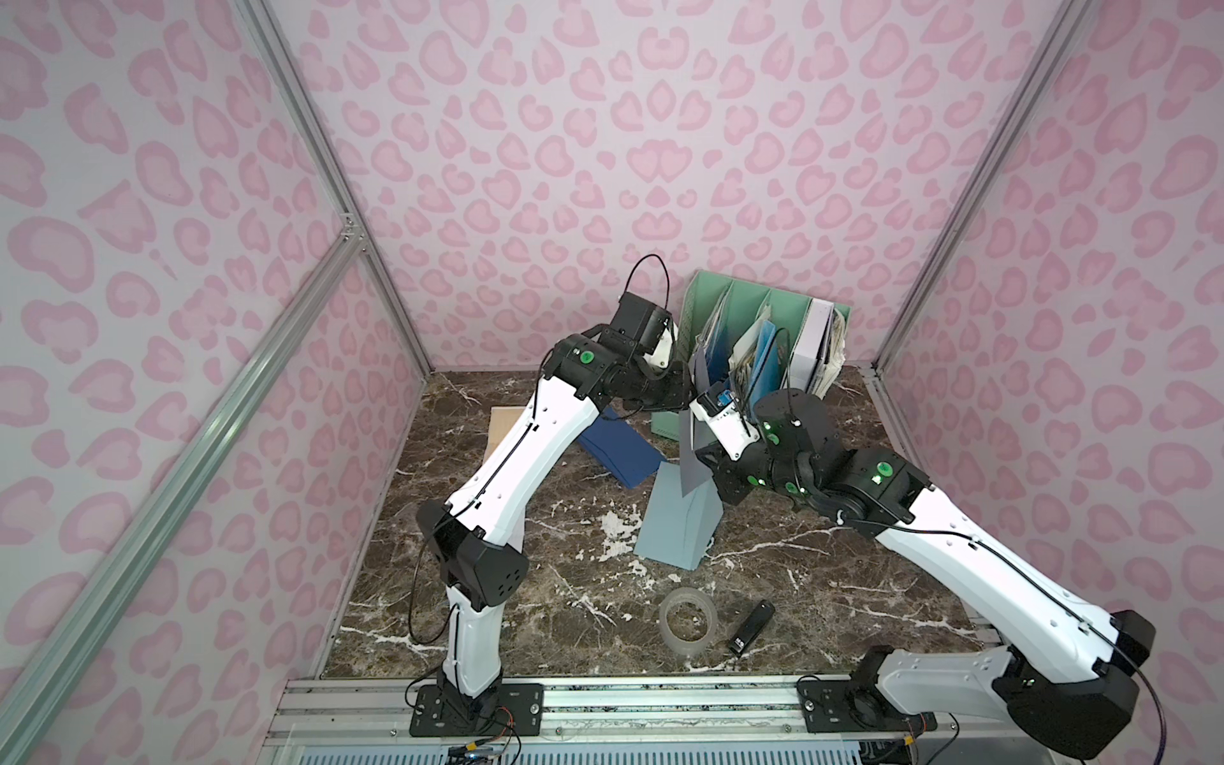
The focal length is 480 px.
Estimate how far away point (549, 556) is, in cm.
91.6
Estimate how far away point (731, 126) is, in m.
0.853
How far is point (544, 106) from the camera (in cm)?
82.9
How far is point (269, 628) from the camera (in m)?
0.757
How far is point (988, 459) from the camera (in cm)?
92.3
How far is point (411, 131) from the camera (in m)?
0.845
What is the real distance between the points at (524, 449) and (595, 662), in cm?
49.3
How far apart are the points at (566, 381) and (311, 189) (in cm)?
69.8
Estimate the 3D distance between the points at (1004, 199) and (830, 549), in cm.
71.9
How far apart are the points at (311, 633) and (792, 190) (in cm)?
120.6
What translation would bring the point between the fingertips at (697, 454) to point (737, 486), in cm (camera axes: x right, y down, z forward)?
3.8, 3.1, -9.1
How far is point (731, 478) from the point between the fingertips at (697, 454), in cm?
10.4
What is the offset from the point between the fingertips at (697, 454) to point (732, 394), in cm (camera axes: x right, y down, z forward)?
2.2, -8.5, -13.2
